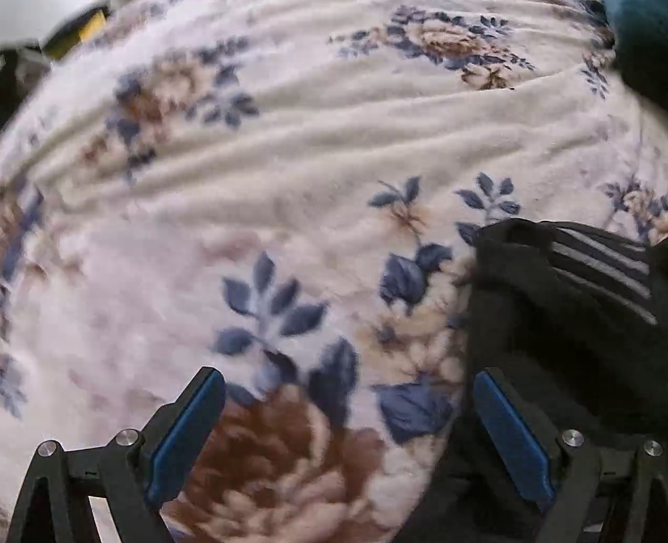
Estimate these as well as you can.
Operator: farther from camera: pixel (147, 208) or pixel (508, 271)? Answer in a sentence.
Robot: For pixel (147, 208) versus pixel (508, 271), the deeper object is pixel (147, 208).
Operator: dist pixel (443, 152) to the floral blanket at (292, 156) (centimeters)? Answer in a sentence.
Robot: Measured in 3D, the distance from pixel (443, 152) to the floral blanket at (292, 156) is 10.8 cm.
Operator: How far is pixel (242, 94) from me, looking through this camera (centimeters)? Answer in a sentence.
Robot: The camera sees pixel (242, 94) at a depth of 23.9 cm.
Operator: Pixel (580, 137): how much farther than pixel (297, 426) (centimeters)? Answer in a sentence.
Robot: From the camera, pixel (580, 137) is more distant than pixel (297, 426) by 7.3 cm.
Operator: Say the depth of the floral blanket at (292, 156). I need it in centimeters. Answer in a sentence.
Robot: The depth at the floral blanket at (292, 156) is 21.5 cm.
